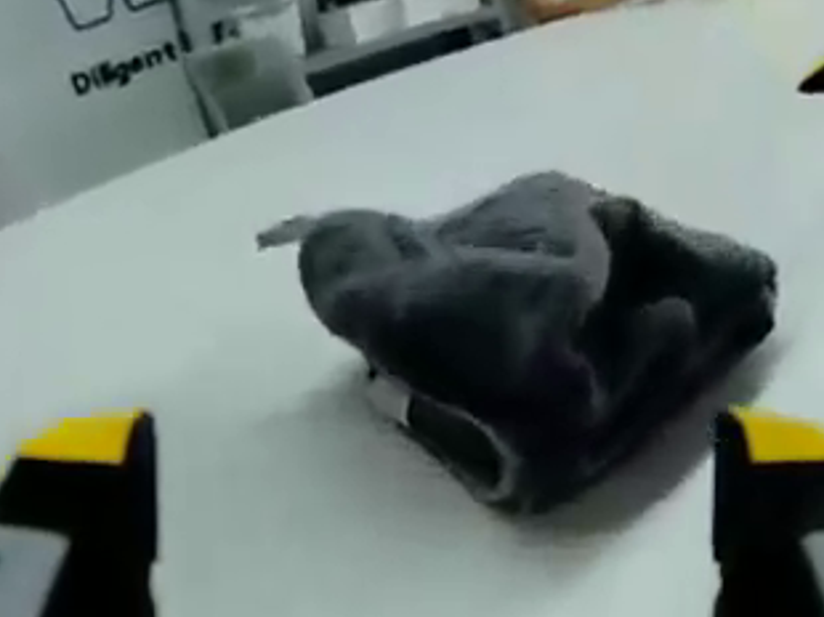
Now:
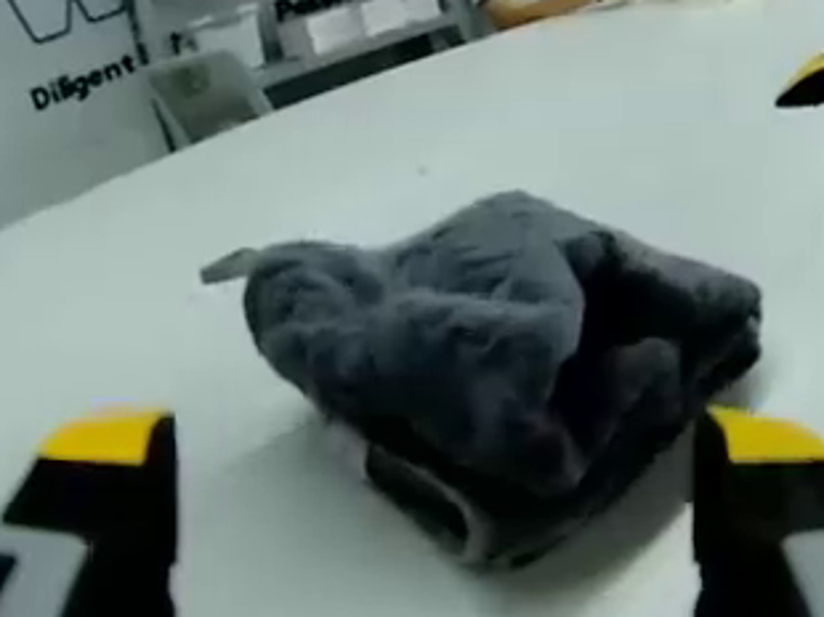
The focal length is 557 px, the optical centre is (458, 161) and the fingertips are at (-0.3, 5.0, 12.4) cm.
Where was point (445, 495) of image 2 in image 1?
[480, 440]
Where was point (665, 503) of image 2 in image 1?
[689, 450]
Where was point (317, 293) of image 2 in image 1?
[367, 252]
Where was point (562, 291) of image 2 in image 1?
[592, 247]
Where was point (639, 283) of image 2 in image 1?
[662, 246]
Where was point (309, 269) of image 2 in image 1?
[359, 232]
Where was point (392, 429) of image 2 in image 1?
[433, 378]
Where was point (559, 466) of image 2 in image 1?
[586, 404]
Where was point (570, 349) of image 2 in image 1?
[599, 292]
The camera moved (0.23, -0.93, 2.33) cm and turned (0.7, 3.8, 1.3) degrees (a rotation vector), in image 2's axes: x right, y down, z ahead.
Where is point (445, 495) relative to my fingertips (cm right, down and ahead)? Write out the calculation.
Same point in image 1: (480, 440)
Lens distortion: too large to triangulate
Depth by eye ≈ 16.3 cm
Right of the camera ≈ -0.4 cm
Down from the camera ≈ 11.2 cm
From the fingertips = (right, down, depth) - fingertips = (-0.4, 11.2, 16.3) - (-0.3, 5.0, 12.4) = (-0.1, 6.2, 3.9) cm
Is that point where the fingertips would close? no
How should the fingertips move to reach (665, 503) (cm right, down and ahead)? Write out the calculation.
Same point in image 1: (689, 450)
Lens distortion: too large to triangulate
Depth by eye ≈ 17.3 cm
Right of the camera ≈ 8.0 cm
Down from the camera ≈ 13.1 cm
From the fingertips = (right, down, depth) - fingertips = (8.0, 13.1, 17.3) - (-0.3, 5.0, 12.4) = (8.3, 8.1, 4.9) cm
Is that point where the fingertips would close? no
